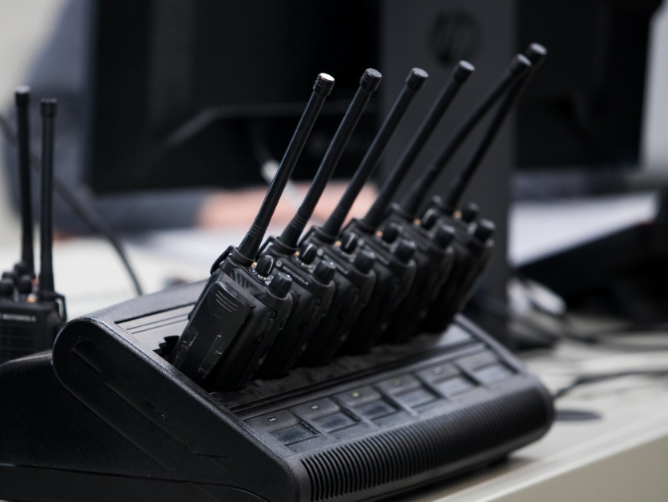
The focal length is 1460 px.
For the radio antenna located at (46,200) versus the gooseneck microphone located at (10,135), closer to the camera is the radio antenna.
